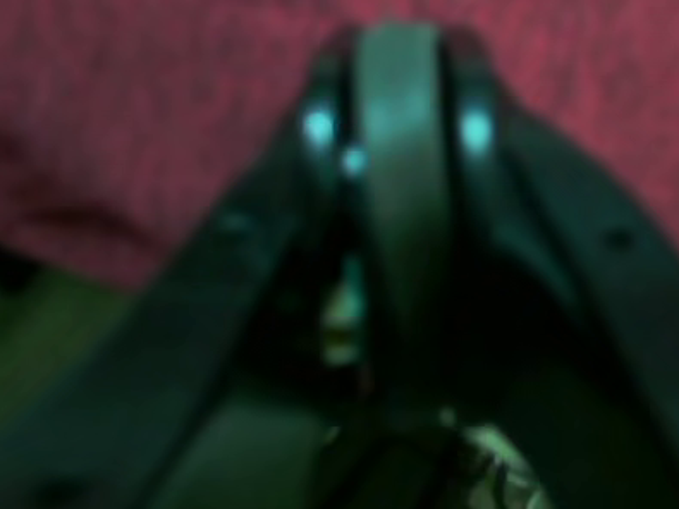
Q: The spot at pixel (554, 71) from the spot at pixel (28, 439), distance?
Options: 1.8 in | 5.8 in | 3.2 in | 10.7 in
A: 3.2 in
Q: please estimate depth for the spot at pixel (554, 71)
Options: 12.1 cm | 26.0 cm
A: 12.1 cm
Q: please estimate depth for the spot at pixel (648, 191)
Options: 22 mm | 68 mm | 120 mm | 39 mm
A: 120 mm
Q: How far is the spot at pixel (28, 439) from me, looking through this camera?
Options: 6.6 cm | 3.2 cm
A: 6.6 cm
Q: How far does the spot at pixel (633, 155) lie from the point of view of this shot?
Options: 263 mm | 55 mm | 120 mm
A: 120 mm
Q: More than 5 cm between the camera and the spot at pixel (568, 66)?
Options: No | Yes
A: Yes
